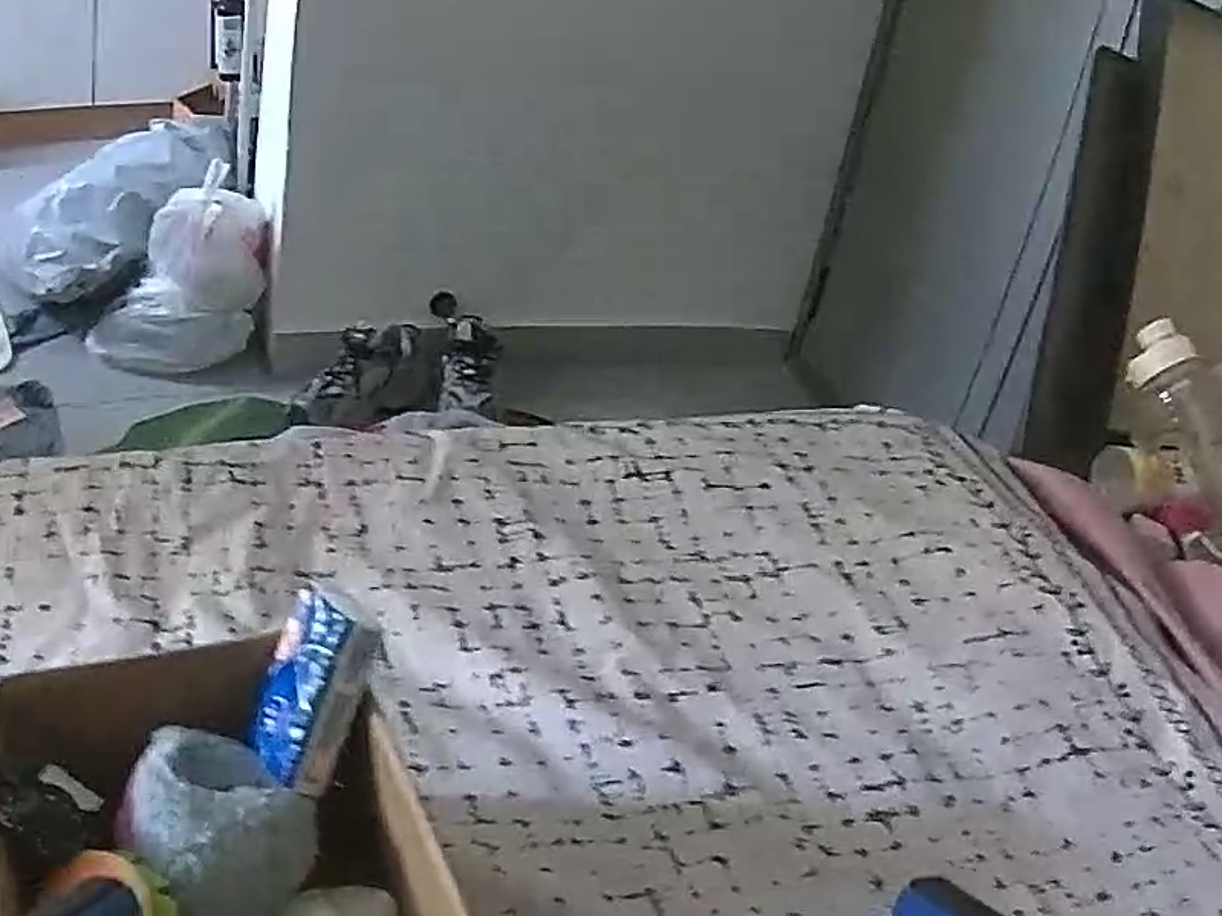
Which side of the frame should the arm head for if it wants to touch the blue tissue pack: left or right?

left

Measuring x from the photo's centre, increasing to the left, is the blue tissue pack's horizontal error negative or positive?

positive

